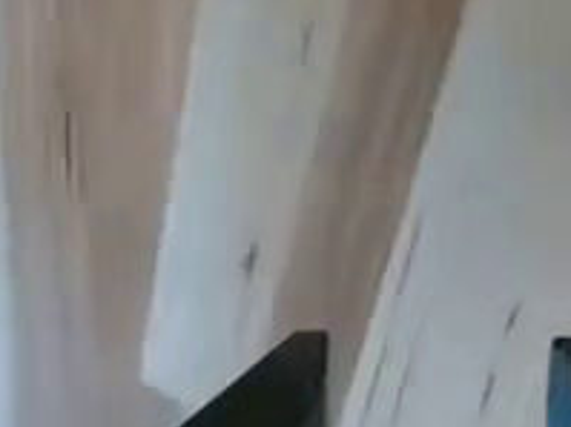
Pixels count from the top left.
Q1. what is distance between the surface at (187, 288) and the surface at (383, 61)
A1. ~63mm

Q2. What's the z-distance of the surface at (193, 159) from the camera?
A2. ~173mm

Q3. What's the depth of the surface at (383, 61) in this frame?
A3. ~150mm

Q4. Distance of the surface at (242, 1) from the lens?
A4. ~157mm

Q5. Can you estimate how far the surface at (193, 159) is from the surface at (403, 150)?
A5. ~41mm

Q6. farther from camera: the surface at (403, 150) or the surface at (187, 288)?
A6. the surface at (187, 288)

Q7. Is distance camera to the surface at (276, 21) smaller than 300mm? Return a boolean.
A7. true

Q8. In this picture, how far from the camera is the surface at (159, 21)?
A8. ~165mm

